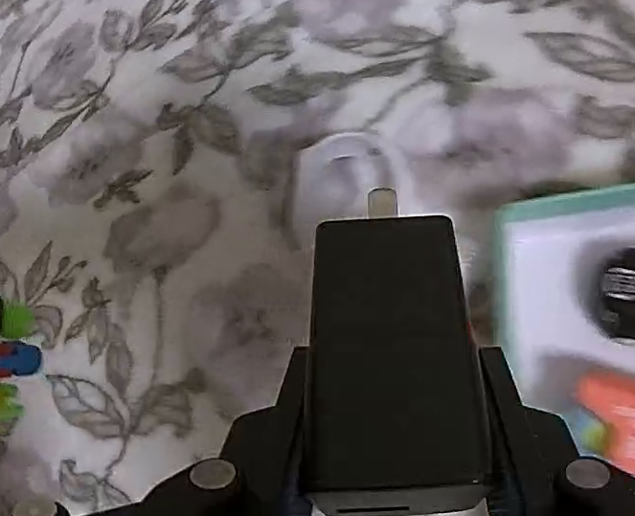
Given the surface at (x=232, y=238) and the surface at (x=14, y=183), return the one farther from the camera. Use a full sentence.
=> Of the surface at (x=232, y=238) and the surface at (x=14, y=183), the more remote from the camera is the surface at (x=14, y=183).
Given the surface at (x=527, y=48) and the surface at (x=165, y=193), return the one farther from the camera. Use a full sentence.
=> Of the surface at (x=527, y=48) and the surface at (x=165, y=193), the more remote from the camera is the surface at (x=165, y=193).
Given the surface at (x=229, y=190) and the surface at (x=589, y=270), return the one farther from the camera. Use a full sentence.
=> Of the surface at (x=229, y=190) and the surface at (x=589, y=270), the more remote from the camera is the surface at (x=229, y=190).
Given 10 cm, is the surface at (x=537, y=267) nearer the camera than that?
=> Nope.
